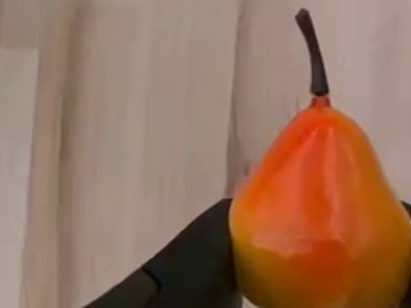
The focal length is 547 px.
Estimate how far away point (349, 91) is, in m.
0.253
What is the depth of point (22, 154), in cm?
25.3
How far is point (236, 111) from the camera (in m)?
0.253
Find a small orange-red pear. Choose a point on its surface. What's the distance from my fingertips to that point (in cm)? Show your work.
Where the fingertips would meet: at (316, 229), depth ≈ 11.0 cm
Small orange-red pear: at (322, 223), depth ≈ 7.6 cm
Ahead = object depth − fingertip depth = 7.6 − 11.0 = -3.4 cm
Right of the fingertips ≈ -0.2 cm
Down from the fingertips ≈ -0.7 cm
Straight-line distance = √(ahead² + right² + down²) = √((-3.4)² + (-0.2)² + (-0.7)²) = 3.5 cm
